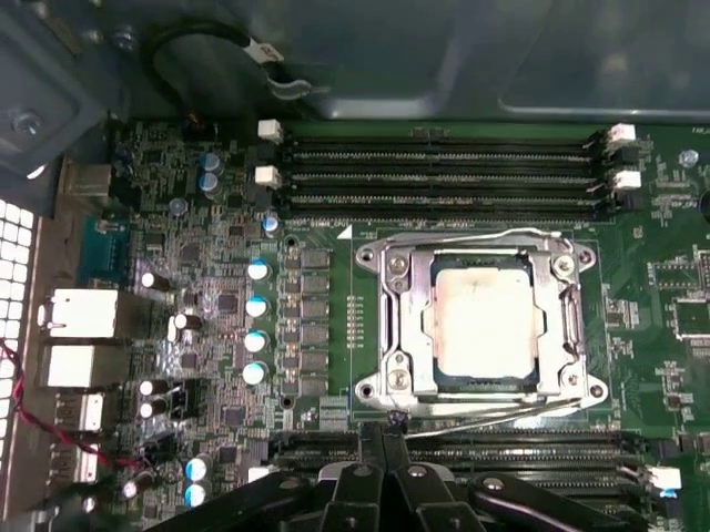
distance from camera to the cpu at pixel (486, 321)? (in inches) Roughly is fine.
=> Its depth is about 7 inches.
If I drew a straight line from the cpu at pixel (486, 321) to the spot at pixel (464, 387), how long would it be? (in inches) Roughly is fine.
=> Estimated: 1 inch.
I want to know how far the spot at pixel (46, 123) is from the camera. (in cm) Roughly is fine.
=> 13 centimetres or so.
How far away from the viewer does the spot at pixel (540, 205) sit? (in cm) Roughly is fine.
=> Its depth is about 19 centimetres.
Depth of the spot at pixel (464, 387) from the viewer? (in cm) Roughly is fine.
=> The camera is 18 centimetres from the spot at pixel (464, 387).
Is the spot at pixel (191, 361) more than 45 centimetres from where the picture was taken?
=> No
